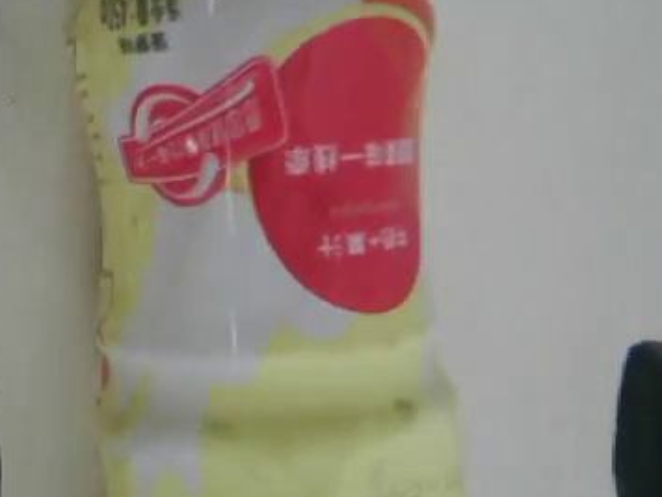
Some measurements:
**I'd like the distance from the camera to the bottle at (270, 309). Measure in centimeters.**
13.8 centimeters

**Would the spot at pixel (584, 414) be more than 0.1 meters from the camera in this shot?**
yes

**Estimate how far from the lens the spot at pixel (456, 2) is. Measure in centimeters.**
23.5 centimeters

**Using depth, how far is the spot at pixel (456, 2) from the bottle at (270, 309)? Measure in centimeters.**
12.8 centimeters

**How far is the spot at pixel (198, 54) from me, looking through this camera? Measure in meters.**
0.135 meters

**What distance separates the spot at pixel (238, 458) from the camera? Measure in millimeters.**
137 millimeters

